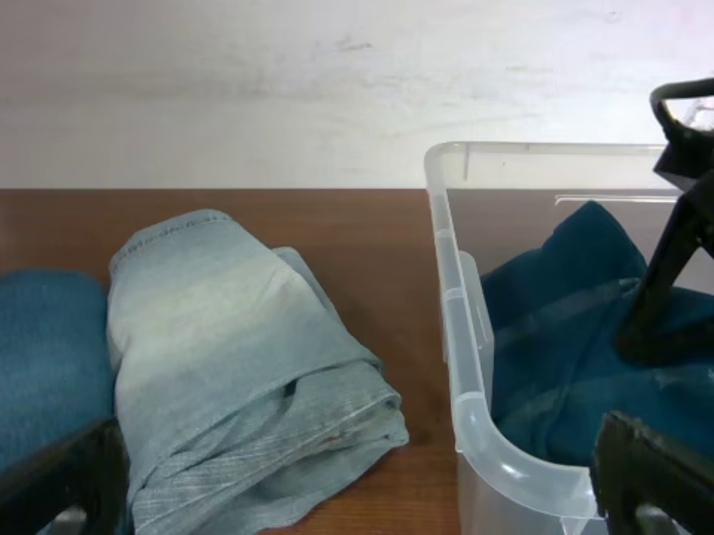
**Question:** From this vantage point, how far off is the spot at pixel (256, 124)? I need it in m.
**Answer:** 0.589

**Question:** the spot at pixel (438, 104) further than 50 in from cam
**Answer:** nope

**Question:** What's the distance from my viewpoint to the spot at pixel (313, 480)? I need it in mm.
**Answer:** 260

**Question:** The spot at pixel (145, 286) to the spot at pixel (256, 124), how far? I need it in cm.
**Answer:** 30.5

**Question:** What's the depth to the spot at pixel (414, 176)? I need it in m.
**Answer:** 0.614

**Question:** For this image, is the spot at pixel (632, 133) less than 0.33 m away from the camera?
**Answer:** nope

